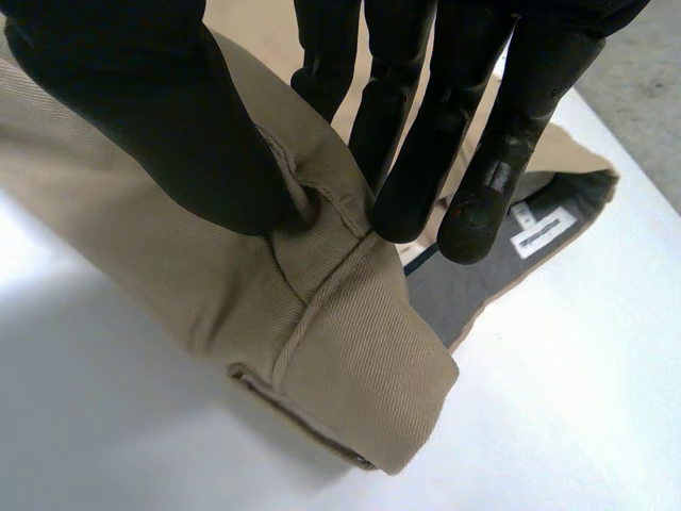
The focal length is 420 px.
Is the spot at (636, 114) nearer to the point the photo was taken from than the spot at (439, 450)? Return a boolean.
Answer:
False
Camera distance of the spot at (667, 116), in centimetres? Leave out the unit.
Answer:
57.8
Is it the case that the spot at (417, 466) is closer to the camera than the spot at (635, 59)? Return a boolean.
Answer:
True
